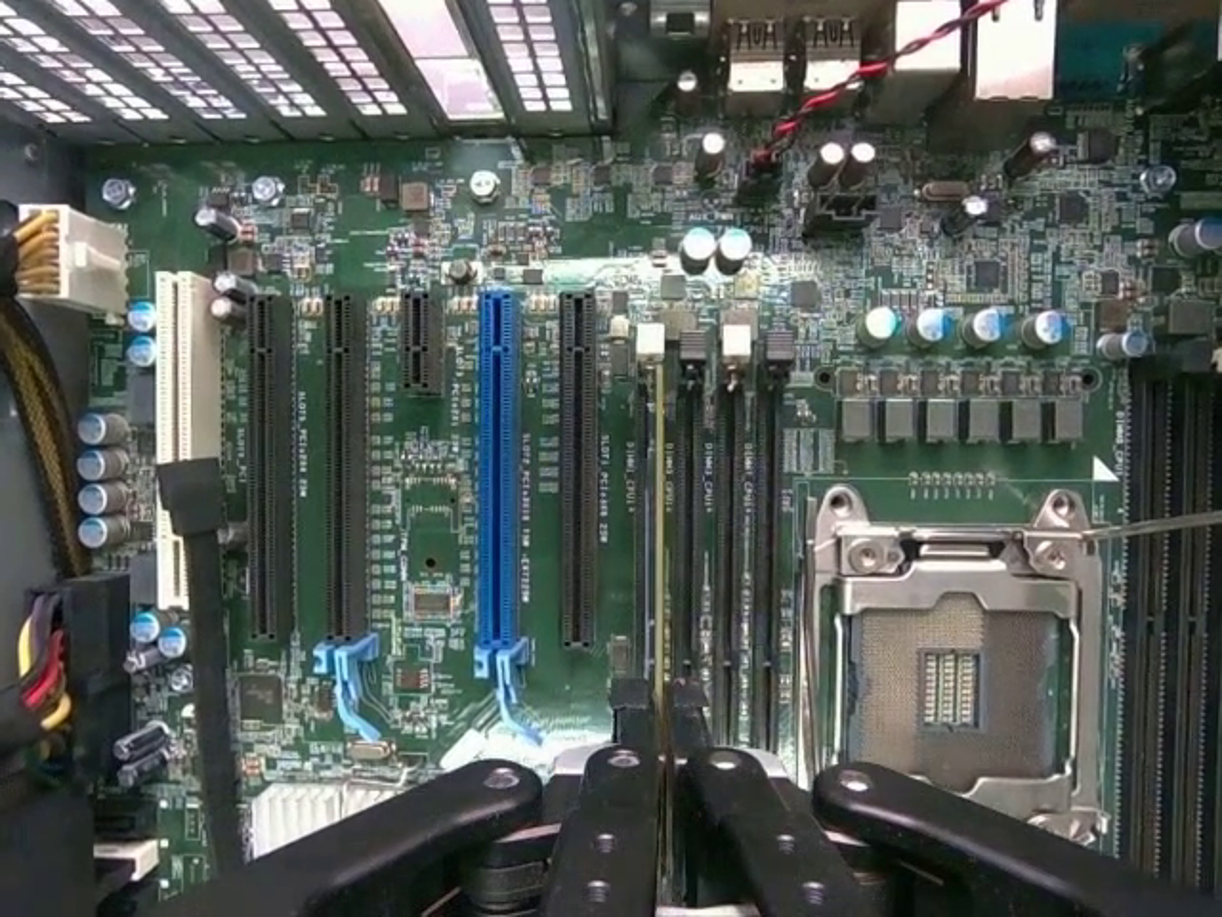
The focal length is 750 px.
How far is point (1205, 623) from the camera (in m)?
0.187
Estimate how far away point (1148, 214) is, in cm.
18.7
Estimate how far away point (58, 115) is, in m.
0.184
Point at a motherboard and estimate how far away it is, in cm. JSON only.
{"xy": [569, 419], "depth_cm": 18.8}
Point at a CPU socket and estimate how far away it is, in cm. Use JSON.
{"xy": [951, 639], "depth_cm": 18.8}
